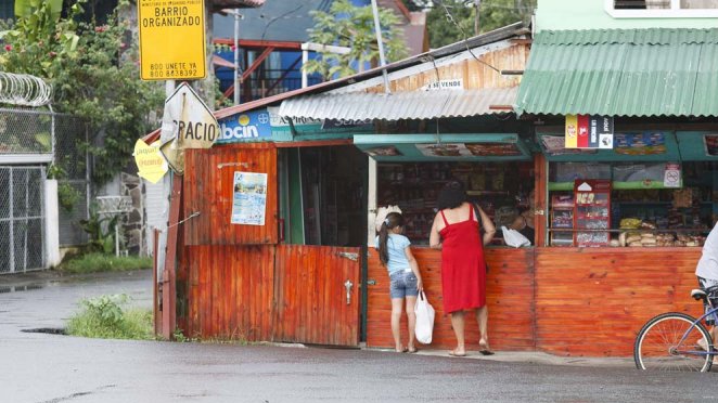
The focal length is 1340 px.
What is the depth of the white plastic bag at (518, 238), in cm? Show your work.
Endpoints: (502, 235), (531, 243)
True size: about 33.4 cm
Apparent size = sqrt((531 - 502)^2 + (243 - 235)^2) = 30 px
Distance = focal length * true size / apparent size = 1340 * 33.4 / 30 = 1491.9 cm
